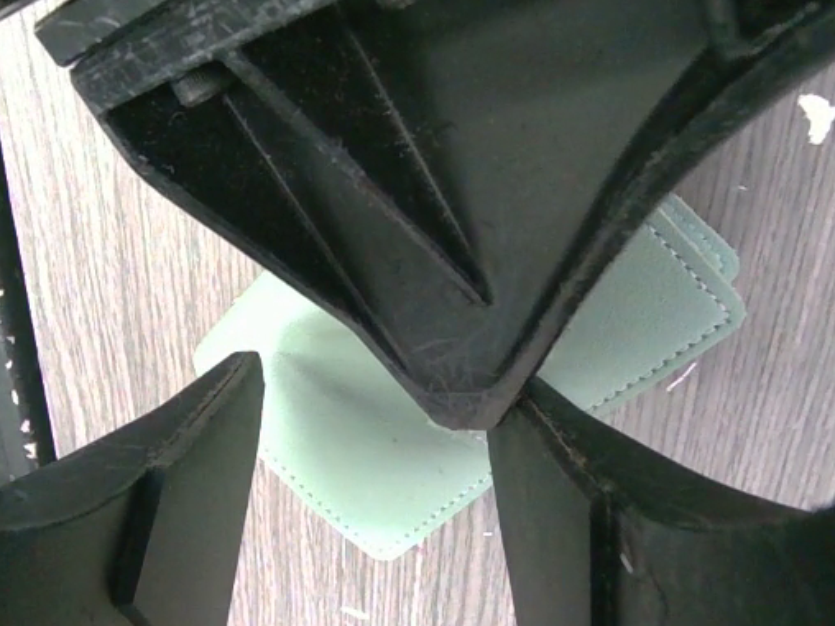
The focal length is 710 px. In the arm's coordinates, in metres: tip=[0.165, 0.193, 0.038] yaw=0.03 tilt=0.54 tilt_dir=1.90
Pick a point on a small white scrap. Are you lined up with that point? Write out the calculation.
Small white scrap: at (819, 110)
Where the gripper would land: (391, 313)
Error right in the picture ~ 0.088 m
Error up in the picture ~ 0.052 m
Picture right, in the arm's axes = (cos(yaw), sin(yaw)) = (cos(0.03), sin(0.03)) = (1.000, 0.030)
Picture up, in the arm's axes = (-sin(yaw), cos(yaw)) = (-0.030, 1.000)
Move = error right * picture right + error up * picture up = 0.088 * (1.000, 0.030) + 0.052 * (-0.030, 1.000) = (0.086, 0.055) m
New position = tip + move = (0.165, 0.193) + (0.086, 0.055) = (0.251, 0.248) m
Length of the move = sqrt(0.086**2 + 0.055**2) = 0.102 m
Lined up (within 0.02 m)? 0.102 >= 0.02, so no
